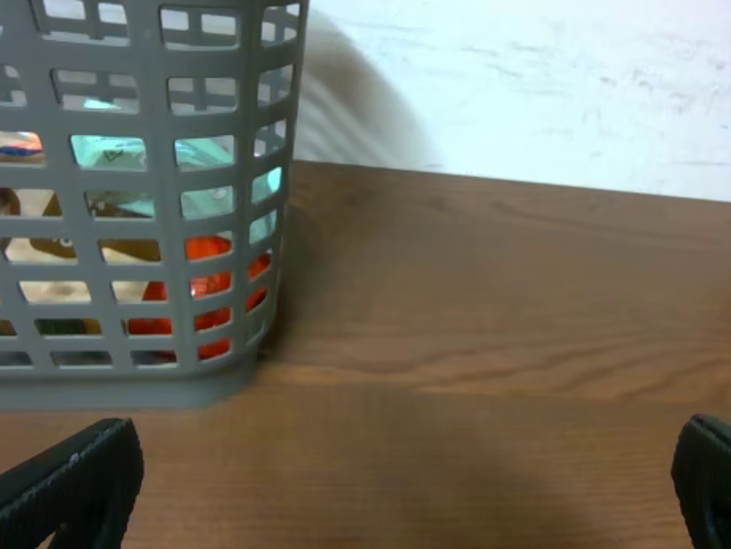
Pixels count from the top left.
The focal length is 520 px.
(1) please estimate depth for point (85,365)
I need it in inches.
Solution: Roughly 10.6 inches.
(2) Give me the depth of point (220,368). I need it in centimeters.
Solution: Roughly 29.0 centimeters.
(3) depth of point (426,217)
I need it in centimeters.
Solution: Roughly 52.3 centimeters.
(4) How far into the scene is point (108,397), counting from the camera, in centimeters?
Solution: Roughly 28.9 centimeters.
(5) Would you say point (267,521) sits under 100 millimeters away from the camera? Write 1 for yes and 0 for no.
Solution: 0
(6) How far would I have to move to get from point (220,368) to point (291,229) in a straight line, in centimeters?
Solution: Roughly 21.1 centimeters.
